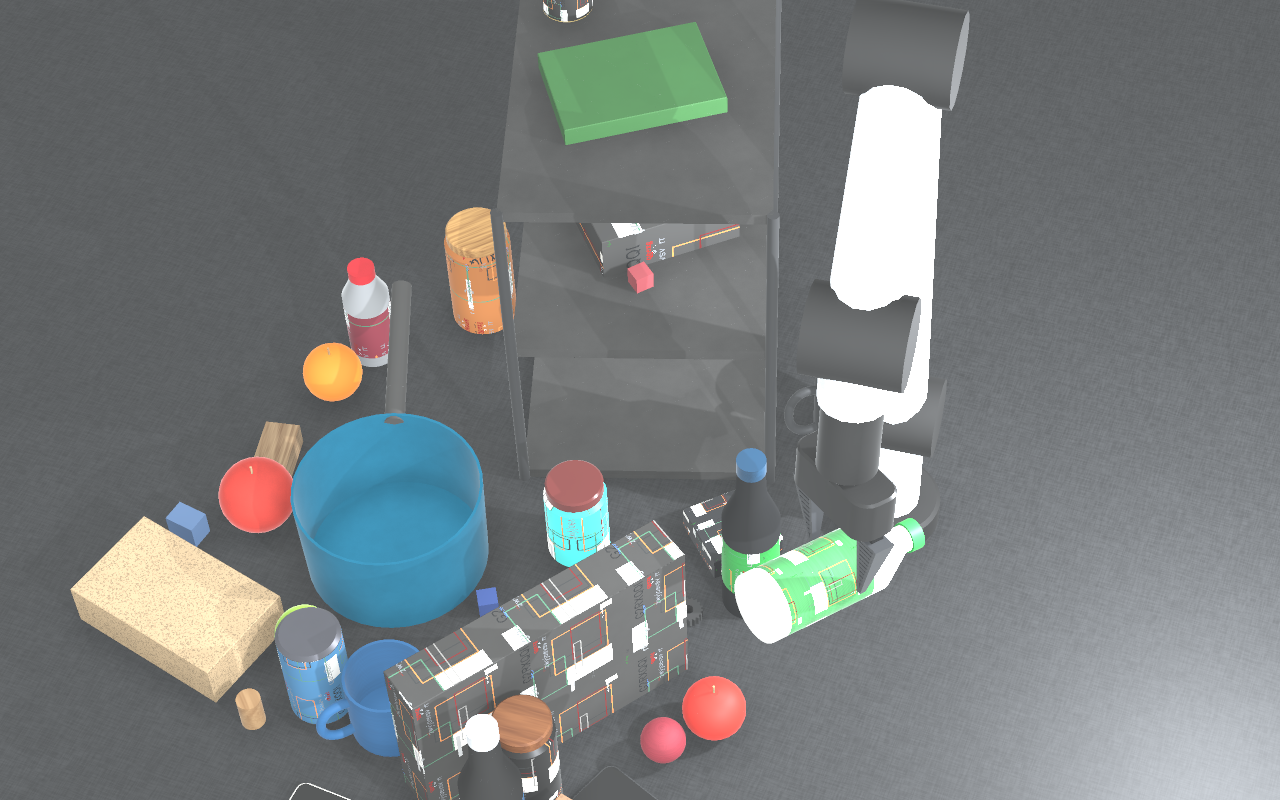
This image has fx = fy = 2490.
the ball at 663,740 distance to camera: 8.1 ft
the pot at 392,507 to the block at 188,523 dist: 0.7 ft
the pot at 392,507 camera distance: 8.9 ft
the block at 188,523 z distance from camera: 8.8 ft
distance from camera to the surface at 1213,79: 10.2 ft
